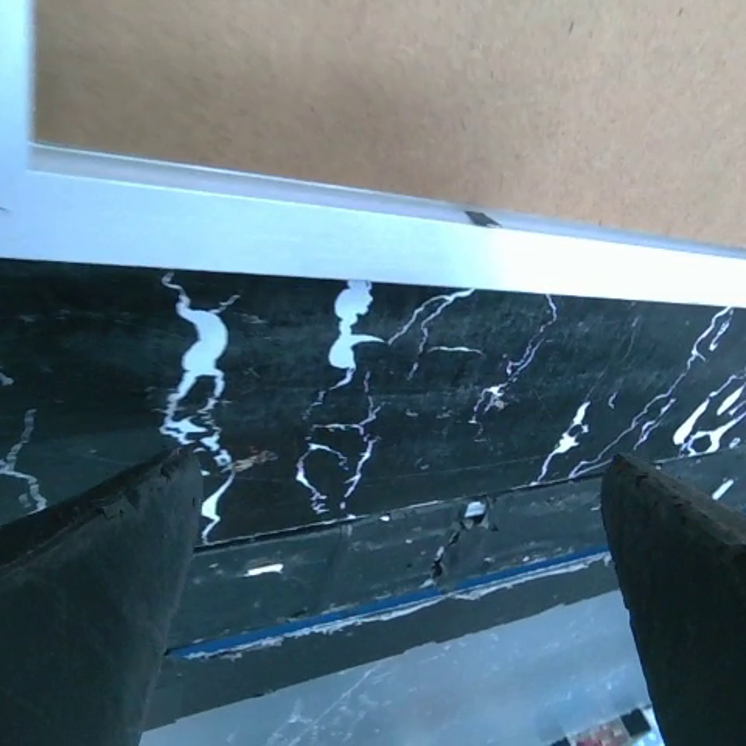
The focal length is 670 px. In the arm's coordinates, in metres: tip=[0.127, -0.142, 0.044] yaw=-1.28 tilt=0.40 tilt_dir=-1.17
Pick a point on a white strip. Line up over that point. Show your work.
White strip: pixel (90, 209)
Where the gripper would land: (354, 369)
Gap right in the picture ≈ -0.043 m
Gap up in the picture ≈ 0.066 m
Picture right, in the arm's axes = (cos(yaw), sin(yaw)) = (cos(-1.28), sin(-1.28)) = (0.287, -0.958)
Picture up, in the arm's axes = (-sin(yaw), cos(yaw)) = (0.958, 0.287)
Move = gap right × picture right + gap up × picture up = -0.043 × (0.287, -0.958) + 0.066 × (0.958, 0.287) = (0.051, 0.060) m
Goal = tip + move = (0.127, -0.142) + (0.051, 0.060) = (0.178, -0.082) m
Distance to move = √(0.051² + 0.060²) = 0.079 m
Lined up to begin with (within 0.02 m)? 0.079 ≥ 0.02, so no
